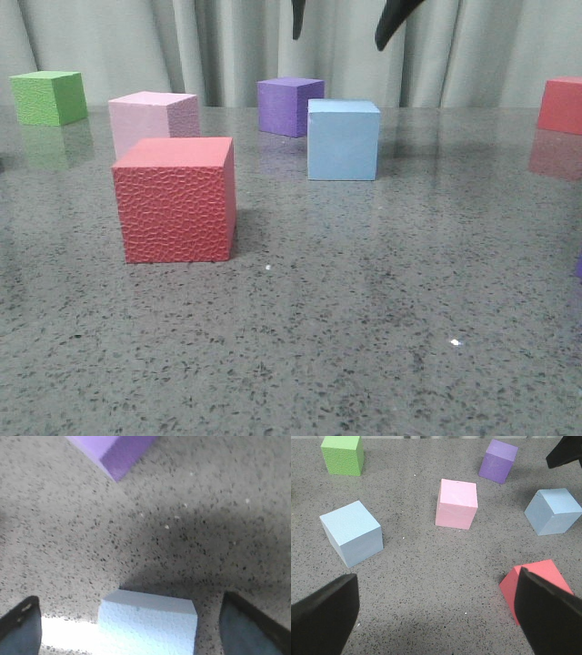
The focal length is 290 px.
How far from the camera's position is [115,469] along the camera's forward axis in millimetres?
214

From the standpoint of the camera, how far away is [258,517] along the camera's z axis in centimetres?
23.3

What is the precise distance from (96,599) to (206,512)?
11.2 cm

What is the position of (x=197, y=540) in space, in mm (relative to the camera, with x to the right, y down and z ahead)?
(41, -4, 235)

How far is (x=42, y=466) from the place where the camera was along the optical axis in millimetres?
246

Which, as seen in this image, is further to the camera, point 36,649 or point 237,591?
point 237,591

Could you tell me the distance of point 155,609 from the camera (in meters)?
0.18

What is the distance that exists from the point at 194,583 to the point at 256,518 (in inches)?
2.71

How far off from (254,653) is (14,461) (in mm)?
237

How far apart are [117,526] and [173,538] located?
46mm

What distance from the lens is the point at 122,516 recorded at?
240 mm

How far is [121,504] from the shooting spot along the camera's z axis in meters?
0.24

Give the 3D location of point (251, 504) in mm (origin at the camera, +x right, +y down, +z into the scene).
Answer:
(82, -31, 233)

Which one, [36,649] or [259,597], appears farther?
[259,597]

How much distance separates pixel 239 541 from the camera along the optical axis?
23.3 cm

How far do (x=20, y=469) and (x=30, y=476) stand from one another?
11mm

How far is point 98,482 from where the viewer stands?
24.2cm

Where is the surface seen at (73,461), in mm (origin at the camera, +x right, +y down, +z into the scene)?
(-60, -70, 244)

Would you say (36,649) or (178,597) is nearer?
(36,649)

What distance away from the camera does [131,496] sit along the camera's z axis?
9.44 inches

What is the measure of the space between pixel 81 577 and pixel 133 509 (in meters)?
0.07
